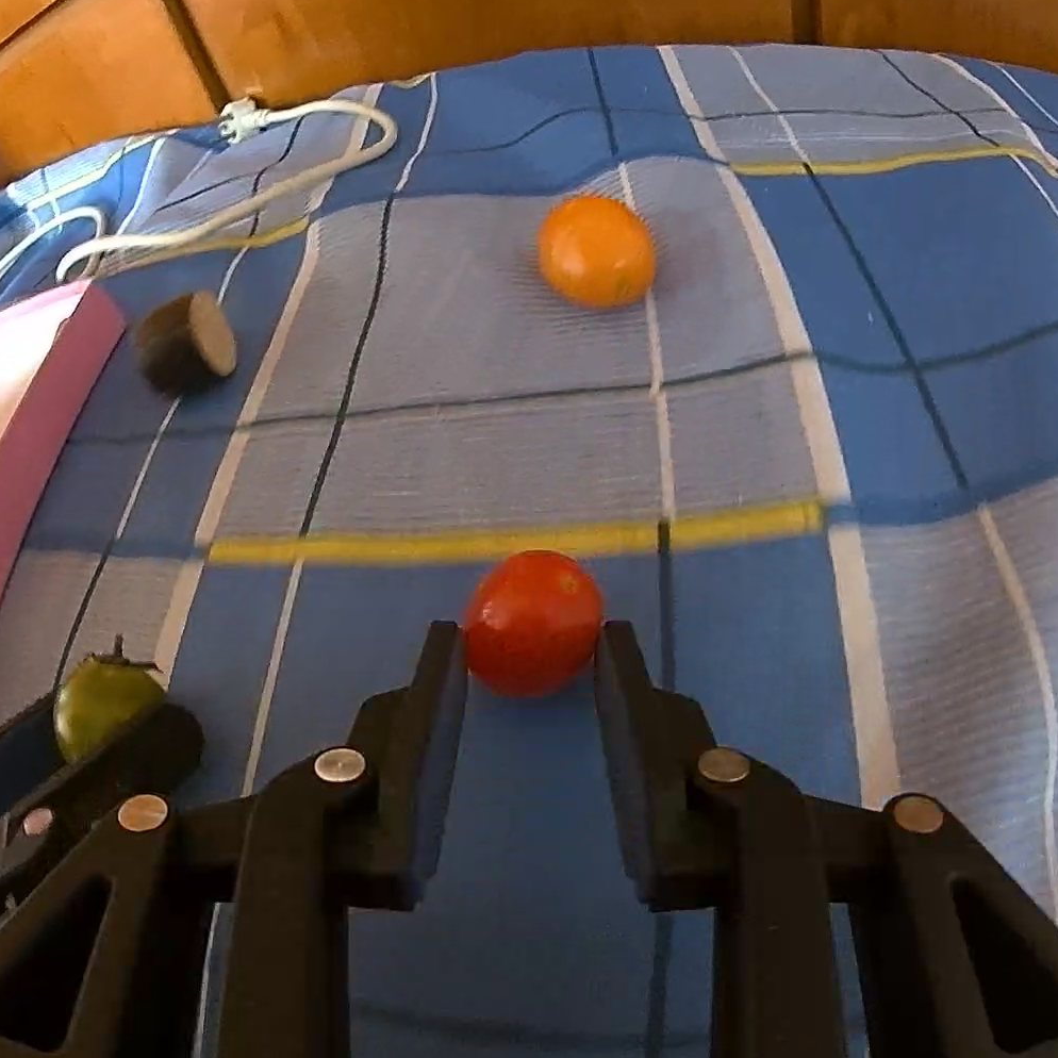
Operator: Compared with the green tomato at pixel (103, 704), is the red tomato at pixel (534, 623) on the right or the left in the picture?
A) right B) left
Robot: A
Operator: I need to know whether the red tomato at pixel (534, 623) is too wide for fingers that open to 13 millimetres. Is it?
A) No B) Yes
Robot: B
